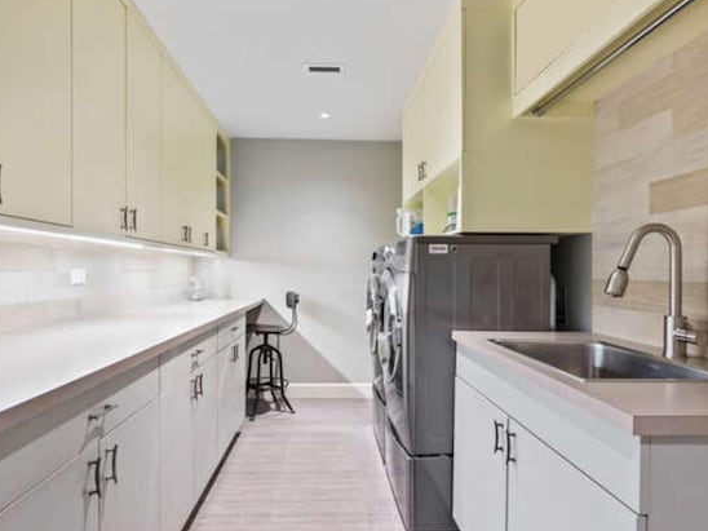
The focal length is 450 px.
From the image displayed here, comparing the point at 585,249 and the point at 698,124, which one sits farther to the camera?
the point at 585,249

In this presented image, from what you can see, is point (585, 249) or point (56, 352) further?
point (585, 249)

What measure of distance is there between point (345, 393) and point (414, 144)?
7.80 ft

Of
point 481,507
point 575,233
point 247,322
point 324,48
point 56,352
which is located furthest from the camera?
point 247,322

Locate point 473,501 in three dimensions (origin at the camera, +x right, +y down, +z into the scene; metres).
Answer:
(0.46, 0.91, 1.73)

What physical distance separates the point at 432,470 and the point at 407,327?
2.15ft

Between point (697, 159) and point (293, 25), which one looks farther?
point (293, 25)

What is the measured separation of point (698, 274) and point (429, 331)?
99 centimetres

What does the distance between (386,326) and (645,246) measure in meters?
1.27

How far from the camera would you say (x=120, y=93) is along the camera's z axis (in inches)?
78.6

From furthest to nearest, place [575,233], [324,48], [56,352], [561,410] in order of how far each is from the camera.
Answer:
[324,48] > [575,233] > [56,352] > [561,410]

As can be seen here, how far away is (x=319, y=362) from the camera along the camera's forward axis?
13.9 ft

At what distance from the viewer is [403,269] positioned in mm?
2136

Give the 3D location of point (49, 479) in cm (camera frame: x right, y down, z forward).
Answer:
(-69, 49, 99)

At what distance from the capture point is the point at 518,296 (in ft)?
6.77

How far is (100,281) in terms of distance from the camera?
2455mm

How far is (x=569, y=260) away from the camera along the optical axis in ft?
7.40

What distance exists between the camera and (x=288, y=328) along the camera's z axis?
12.6 feet

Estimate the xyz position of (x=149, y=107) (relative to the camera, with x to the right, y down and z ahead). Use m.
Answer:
(-1.05, -0.81, 2.30)

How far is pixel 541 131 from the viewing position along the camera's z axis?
207cm

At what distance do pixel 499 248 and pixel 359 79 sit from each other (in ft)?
5.02

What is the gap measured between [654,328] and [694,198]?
48 centimetres

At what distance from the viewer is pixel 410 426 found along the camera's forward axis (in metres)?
2.04
